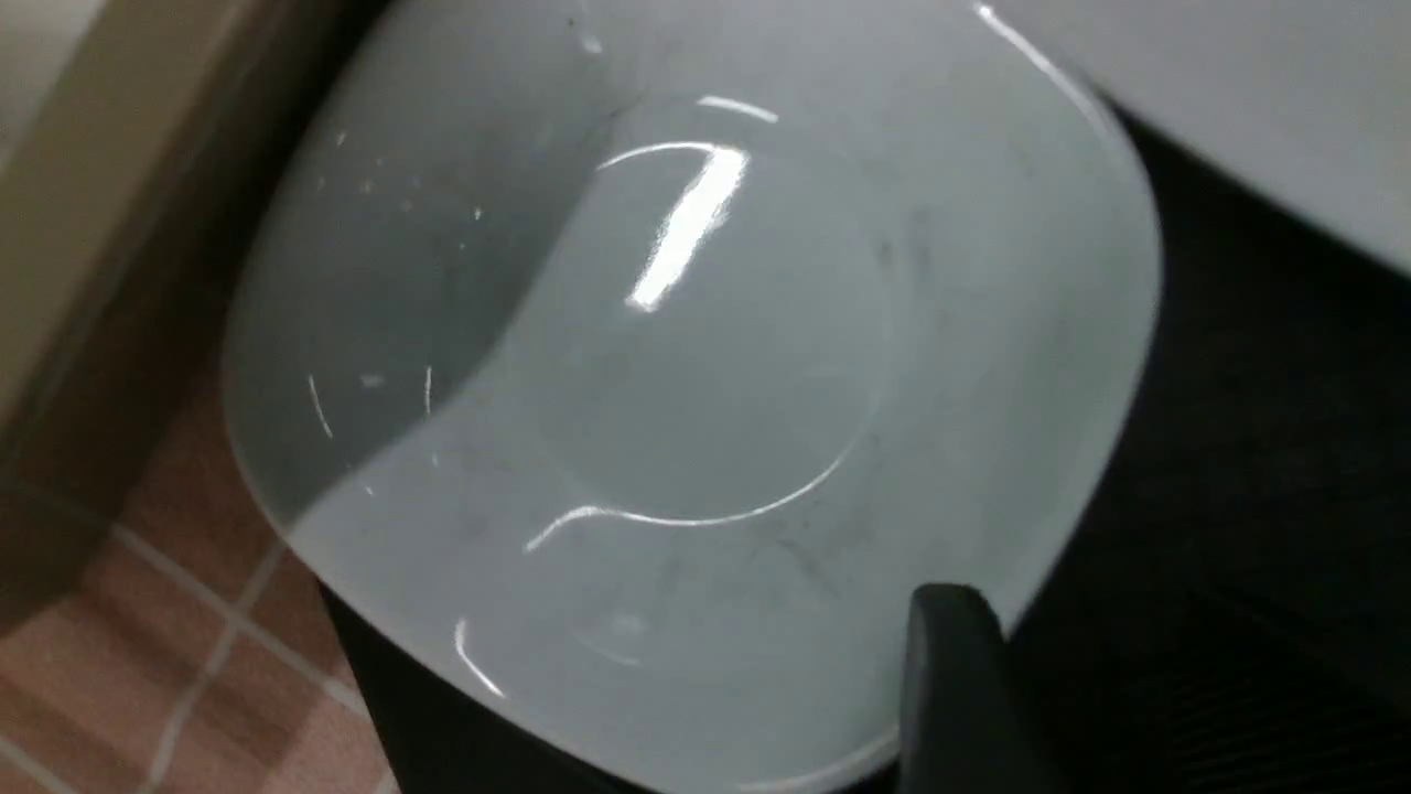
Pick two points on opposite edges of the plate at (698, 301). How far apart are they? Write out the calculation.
Physical span ≈ 12.5 cm
Edge pixels: (307, 136), (1069, 531)
Span in the image = √((1069 - 307)² + (531 - 136)²) = 858 px
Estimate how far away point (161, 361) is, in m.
0.15
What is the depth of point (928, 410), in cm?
15.6
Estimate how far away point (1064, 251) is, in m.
0.14
